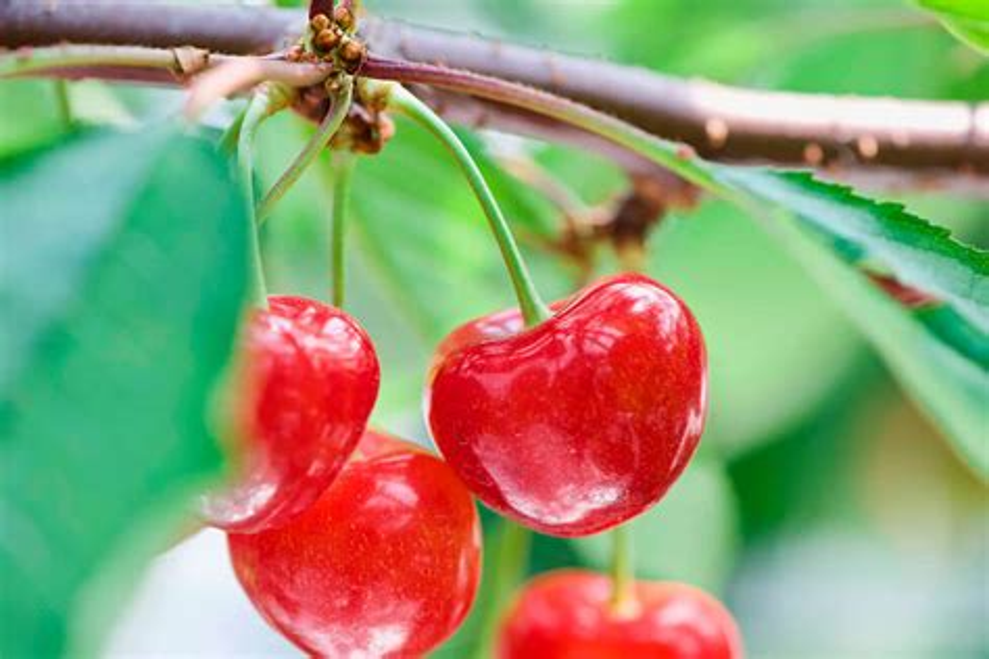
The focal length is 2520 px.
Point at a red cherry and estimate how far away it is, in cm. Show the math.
Pixel: (574, 405)
Edge pixels: (443, 453), (704, 357)
Span in the image = sqrt((704 - 443)**2 + (453 - 357)**2) = 278 px
True span ~ 2.4 cm
Depth = focal length * true span / span in the image = 2520 * 2.4 / 278 = 21.8 cm
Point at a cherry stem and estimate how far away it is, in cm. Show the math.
Pixel: (485, 201)
Edge pixels: (399, 86), (547, 318)
Span in the image = sqrt((547 - 399)**2 + (318 - 86)**2) = 275 px
True span ~ 2.4 cm
Depth = focal length * true span / span in the image = 2520 * 2.4 / 275 = 22.0 cm
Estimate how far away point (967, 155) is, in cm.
27.6
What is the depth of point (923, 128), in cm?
27.7
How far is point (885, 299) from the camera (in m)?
0.244
